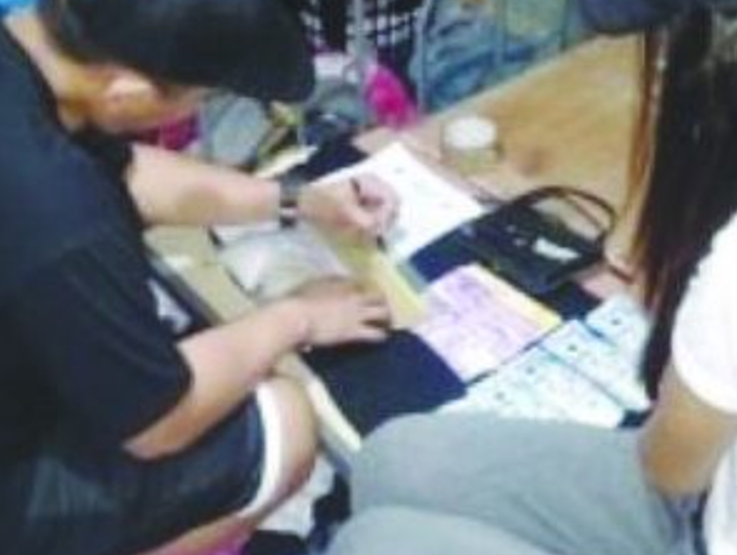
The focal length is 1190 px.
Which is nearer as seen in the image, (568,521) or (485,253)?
(568,521)

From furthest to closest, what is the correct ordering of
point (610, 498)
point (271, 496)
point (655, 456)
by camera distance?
1. point (271, 496)
2. point (610, 498)
3. point (655, 456)

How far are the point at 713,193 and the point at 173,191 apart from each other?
88 centimetres

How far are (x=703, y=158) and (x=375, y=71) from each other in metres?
1.42

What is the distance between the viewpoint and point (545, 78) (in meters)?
2.00

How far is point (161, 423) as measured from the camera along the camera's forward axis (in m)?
1.19

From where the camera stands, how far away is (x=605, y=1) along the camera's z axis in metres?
0.89

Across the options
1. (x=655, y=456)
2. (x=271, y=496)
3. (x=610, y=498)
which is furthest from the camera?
(x=271, y=496)

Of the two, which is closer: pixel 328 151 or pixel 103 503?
pixel 103 503

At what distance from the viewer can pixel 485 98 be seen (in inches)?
76.8

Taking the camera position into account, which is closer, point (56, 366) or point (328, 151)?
point (56, 366)

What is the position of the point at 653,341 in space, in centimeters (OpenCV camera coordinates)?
(25, 6, 105)

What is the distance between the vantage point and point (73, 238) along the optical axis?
3.45ft

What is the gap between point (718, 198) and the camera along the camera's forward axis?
2.87ft

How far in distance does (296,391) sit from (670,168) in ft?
2.29

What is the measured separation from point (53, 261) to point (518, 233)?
27.6 inches

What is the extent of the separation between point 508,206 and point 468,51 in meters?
1.01

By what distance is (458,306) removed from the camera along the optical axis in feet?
4.90

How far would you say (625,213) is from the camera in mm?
1589

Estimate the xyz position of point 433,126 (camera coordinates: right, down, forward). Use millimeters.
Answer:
(98, -229, 1816)

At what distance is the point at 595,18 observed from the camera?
2.99 feet

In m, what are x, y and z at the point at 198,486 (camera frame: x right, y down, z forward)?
(-0.20, 0.25, 1.42)

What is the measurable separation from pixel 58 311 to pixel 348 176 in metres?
0.68
